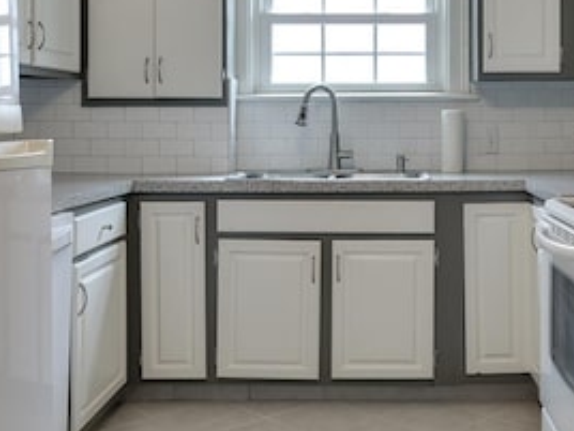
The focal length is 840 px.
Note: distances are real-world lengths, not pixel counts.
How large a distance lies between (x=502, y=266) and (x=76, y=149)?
192 centimetres

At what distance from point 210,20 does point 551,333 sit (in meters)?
2.01

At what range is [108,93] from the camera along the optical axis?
3741 millimetres

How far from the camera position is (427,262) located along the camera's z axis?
3.30 m

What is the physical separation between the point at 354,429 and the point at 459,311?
604 mm

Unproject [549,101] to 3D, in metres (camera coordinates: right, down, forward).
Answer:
(1.20, -0.52, 3.72)

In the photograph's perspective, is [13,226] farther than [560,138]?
No

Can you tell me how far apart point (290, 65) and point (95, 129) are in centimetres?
92

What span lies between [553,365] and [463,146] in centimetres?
145

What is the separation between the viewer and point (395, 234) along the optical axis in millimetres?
3292

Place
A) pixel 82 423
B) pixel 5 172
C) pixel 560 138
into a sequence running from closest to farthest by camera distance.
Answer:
pixel 5 172 → pixel 82 423 → pixel 560 138

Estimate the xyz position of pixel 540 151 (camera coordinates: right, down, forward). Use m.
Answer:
(1.16, -0.29, 3.74)

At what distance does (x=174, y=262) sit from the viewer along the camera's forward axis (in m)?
3.42

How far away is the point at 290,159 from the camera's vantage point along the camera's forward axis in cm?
390

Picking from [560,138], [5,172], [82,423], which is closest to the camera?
[5,172]

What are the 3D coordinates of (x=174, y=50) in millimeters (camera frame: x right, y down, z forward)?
(-480, -715, 3670)

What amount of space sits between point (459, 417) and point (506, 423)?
18 cm

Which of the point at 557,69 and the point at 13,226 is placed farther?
the point at 557,69

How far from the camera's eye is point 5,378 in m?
1.57

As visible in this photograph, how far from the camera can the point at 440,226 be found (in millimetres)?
3276

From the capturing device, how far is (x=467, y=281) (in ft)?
10.8

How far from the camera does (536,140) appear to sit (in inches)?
147
